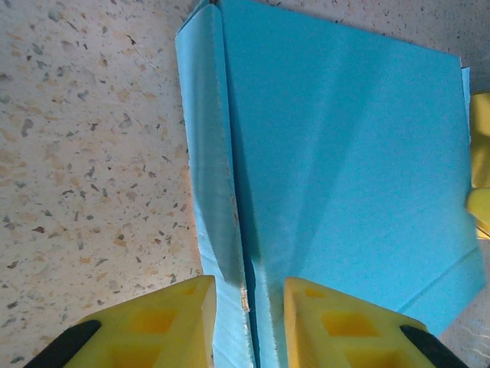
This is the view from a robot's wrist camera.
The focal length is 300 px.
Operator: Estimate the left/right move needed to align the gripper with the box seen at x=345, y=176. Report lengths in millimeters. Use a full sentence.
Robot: The lateral shift required before the jaws line up with the box seen at x=345, y=176 is 38 mm to the right.
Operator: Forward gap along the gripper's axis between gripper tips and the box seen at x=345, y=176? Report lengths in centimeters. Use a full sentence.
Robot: The approach depth from the fingertips to the box seen at x=345, y=176 is about 3.9 cm.
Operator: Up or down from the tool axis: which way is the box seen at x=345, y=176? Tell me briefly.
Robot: Move up.
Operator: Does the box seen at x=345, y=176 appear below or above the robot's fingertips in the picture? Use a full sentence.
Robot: In the picture, the box seen at x=345, y=176 is above the robot's fingertips.
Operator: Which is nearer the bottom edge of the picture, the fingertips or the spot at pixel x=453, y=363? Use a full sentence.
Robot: The spot at pixel x=453, y=363 is closer to the bottom edge than the fingertips.
